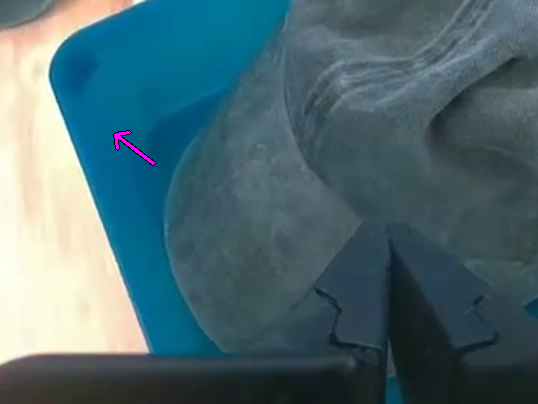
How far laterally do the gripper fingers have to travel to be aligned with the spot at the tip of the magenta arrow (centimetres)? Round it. 11 to the left
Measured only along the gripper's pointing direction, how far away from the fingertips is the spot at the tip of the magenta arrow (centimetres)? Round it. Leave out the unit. 13
